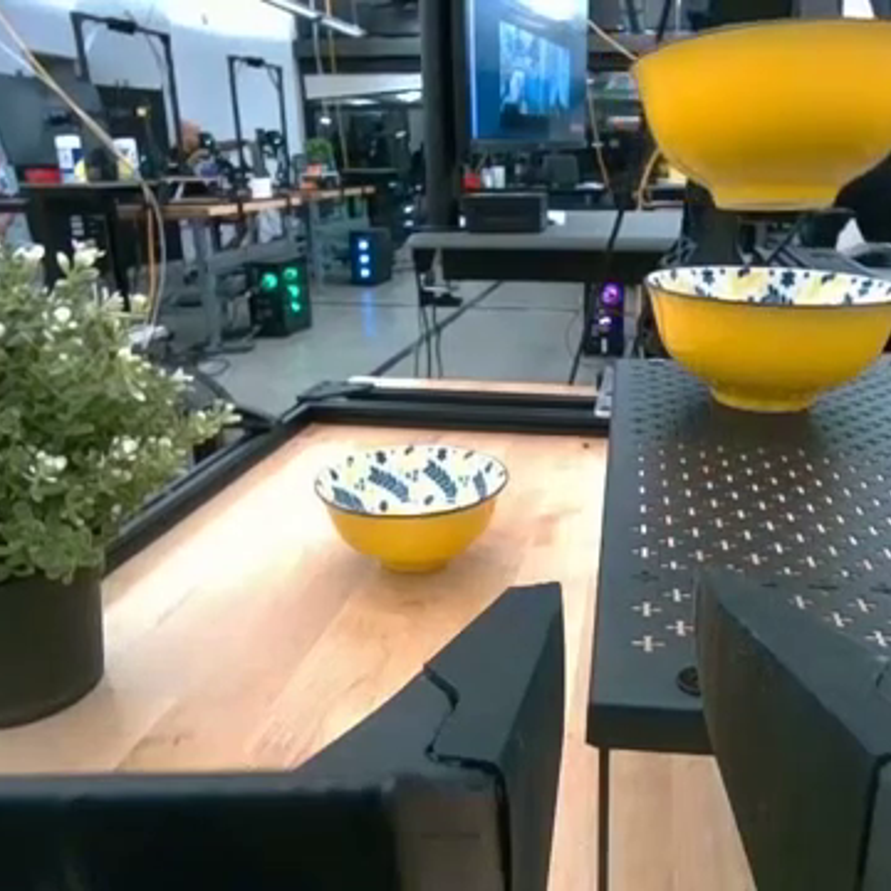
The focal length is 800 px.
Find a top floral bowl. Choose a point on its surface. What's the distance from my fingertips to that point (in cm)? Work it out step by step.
Where the fingertips would meet: pixel (620, 593), depth: about 11.0 cm
Top floral bowl: pixel (773, 332), depth: about 35.6 cm
Ahead = object depth - fingertip depth = 35.6 - 11.0 = 24.6 cm
Right of the fingertips: about 9.1 cm
Down from the fingertips: about -7.3 cm
Distance = sqrt(ahead^2 + right^2 + down^2) = sqrt(24.6^2 + 9.1^2 + (-7.3)^2) = 27.2 cm
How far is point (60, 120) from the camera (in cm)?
333.7
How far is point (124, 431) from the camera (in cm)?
32.7
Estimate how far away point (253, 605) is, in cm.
46.8
